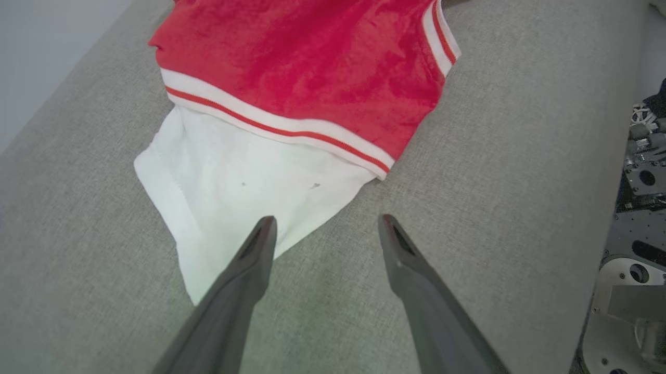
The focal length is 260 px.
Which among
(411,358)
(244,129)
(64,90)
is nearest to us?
(411,358)

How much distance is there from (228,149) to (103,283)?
0.119 metres

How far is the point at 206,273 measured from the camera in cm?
15.5

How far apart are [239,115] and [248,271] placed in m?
0.129

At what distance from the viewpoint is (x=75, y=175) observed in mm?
188

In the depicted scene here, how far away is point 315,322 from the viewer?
0.477 feet

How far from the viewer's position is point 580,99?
0.187 m

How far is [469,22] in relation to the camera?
211 millimetres

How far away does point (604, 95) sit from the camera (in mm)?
187

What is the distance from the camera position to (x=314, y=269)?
0.153 meters

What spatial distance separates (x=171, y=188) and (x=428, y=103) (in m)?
0.184

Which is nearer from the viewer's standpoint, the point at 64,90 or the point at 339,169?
the point at 339,169

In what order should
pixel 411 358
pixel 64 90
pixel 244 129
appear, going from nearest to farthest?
pixel 411 358, pixel 244 129, pixel 64 90

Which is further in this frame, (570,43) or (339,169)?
(570,43)

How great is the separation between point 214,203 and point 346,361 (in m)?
0.126

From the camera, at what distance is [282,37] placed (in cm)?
16.9

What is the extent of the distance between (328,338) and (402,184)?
105mm

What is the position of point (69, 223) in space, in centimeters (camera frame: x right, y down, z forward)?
(-19.2, 1.9, 17.5)

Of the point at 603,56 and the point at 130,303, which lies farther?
the point at 603,56

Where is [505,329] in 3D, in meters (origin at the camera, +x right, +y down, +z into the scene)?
(0.102, 0.079, 0.148)

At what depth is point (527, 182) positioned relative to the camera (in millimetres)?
171

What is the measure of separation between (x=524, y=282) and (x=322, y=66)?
19.4cm

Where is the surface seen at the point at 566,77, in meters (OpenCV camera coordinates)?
(0.183, -0.095, 0.193)
